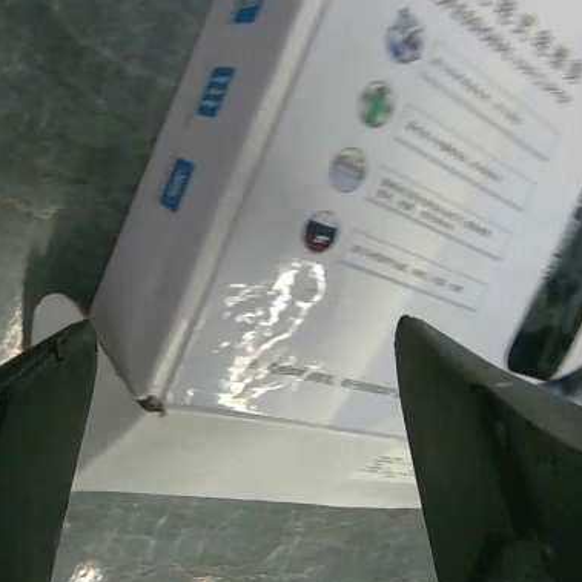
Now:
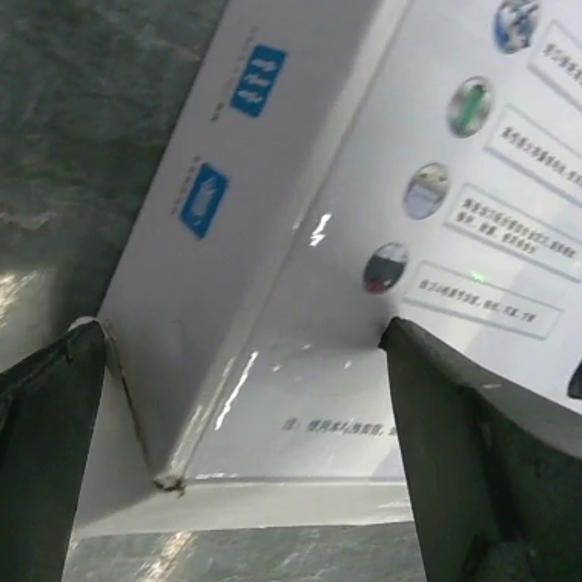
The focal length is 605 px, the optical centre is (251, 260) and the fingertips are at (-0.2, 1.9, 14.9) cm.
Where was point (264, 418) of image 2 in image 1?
[231, 353]
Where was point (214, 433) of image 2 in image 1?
[186, 365]
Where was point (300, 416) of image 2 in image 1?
[260, 359]
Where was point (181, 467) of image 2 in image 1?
[161, 390]
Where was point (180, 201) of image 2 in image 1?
[160, 190]
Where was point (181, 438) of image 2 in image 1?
[159, 363]
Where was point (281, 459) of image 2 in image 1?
[247, 396]
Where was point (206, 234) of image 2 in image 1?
[178, 208]
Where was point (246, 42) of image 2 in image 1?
[208, 66]
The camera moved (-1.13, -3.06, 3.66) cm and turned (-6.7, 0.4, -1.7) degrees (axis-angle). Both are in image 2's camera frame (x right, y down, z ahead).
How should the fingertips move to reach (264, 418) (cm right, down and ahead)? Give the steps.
Match in image 1: (231, 353)
Lens distortion: small
With the camera's turn undone = (231, 353) rotated by (6.7, -0.4, 1.7) degrees = (225, 281)
Disparity in y = 281 - 418 = -137 px
Pixels from centre = 281 - 260 = 21 px
Depth = (focal length · move down - pixels from centre · move ahead) / disparity = (605 · (-3.06) - 21 · 3.66) / (-137) = (-1851.3 - 76.86) / (-137) = -1928.16 / (-137) = 14.1 cm
Right of the camera = (x - centre x) · depth / focal length = (264 - 251) · 14.1 / 605 = 0.3 cm
Down from the camera = (y - centre y) · depth / focal length = (418 - 260) · 14.1 / 605 = 3.7 cm
From the fingertips = (right, down, depth) - fingertips = (0.3, 3.7, 14.1) - (-0.2, 1.9, 14.9) = (0.5, 1.8, -0.8) cm
Between the fingers? yes
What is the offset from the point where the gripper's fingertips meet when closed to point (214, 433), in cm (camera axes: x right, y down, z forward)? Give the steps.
Match in image 1: (186, 365)
Lens distortion: small
With the camera's turn undone = (186, 365) rotated by (6.7, -0.4, 1.7) degrees = (181, 291)
Disparity in y = 291 - 433 = -142 px
Pixels from centre = 291 - 260 = 31 px
Depth = (focal length · move down - pixels from centre · move ahead) / disparity = (605 · (-3.06) - 31 · 3.66) / (-142) = (-1851.3 - 113.46) / (-142) = -1964.76 / (-142) = 13.8 cm
Right of the camera = (x - centre x) · depth / focal length = (214 - 251) · 13.8 / 605 = -0.8 cm
Down from the camera = (y - centre y) · depth / focal length = (433 - 260) · 13.8 / 605 = 3.9 cm
From the fingertips = (right, down, depth) - fingertips = (-0.8, 3.9, 13.8) - (-0.2, 1.9, 14.9) = (-0.6, 2.0, -1.1) cm
Between the fingers? yes
